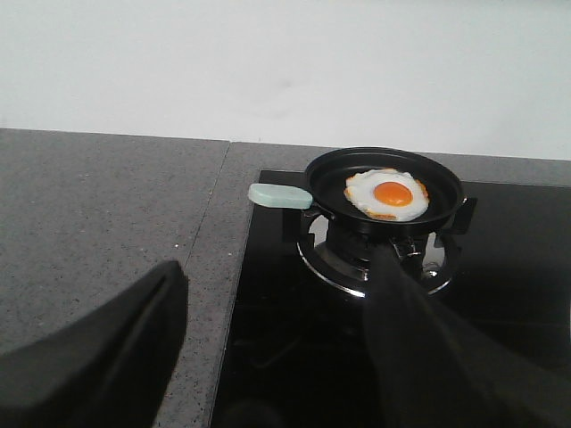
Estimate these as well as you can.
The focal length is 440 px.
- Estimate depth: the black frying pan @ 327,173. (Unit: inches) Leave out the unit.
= 19.7
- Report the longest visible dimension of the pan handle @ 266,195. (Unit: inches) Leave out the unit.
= 2.4
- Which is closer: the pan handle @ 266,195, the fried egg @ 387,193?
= pan handle
